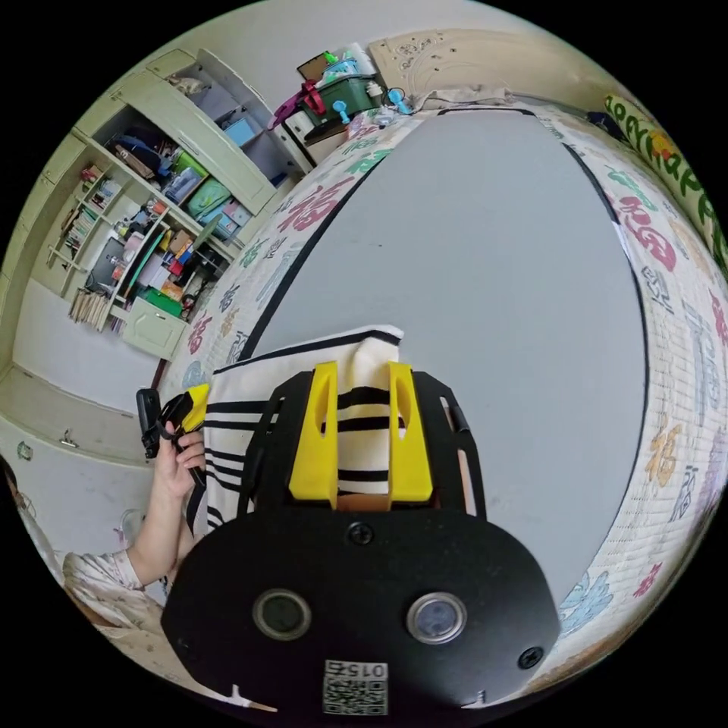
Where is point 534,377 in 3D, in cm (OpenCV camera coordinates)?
(12.9, 0.6, 12.9)

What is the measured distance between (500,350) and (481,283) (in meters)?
0.07

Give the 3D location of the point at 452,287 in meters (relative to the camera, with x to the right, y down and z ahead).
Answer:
(0.086, -0.077, 0.182)

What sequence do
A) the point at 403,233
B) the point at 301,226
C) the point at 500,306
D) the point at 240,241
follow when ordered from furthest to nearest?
the point at 240,241
the point at 301,226
the point at 403,233
the point at 500,306

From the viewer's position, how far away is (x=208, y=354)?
39.7cm

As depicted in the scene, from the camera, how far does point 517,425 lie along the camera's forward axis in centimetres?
12.7

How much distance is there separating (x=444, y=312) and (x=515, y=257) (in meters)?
0.10

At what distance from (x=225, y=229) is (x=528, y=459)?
104.32 inches

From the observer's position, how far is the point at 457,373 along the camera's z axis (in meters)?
0.16

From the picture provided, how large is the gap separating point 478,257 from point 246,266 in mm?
544

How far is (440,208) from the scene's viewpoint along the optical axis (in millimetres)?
225

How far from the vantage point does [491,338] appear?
0.502ft

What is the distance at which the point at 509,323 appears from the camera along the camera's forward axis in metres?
0.15

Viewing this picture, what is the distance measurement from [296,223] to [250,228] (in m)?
2.01

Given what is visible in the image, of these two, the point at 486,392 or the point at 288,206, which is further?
the point at 288,206

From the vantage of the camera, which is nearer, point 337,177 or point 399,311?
point 399,311

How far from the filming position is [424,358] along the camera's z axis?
175 millimetres

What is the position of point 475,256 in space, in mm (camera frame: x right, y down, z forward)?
(115, -114, 181)

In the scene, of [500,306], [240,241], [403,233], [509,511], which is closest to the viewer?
[509,511]

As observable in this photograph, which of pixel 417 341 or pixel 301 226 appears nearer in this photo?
pixel 417 341

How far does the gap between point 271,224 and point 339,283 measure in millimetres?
513

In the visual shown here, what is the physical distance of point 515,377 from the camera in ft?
0.45

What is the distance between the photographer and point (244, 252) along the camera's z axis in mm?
549
